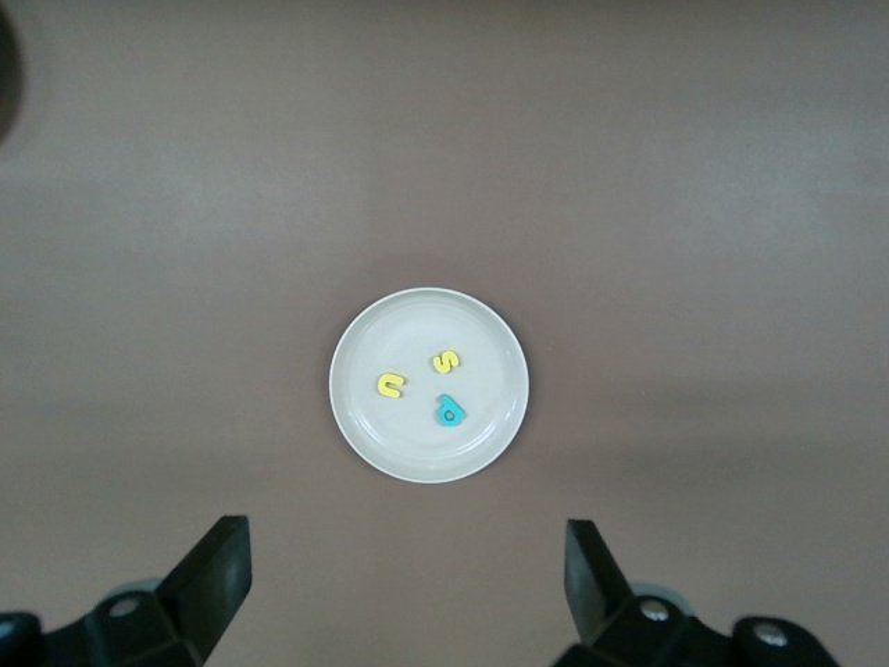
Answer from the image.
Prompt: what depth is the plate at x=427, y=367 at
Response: 0.551 m.

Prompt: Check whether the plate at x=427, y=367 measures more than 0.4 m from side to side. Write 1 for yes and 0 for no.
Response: 0

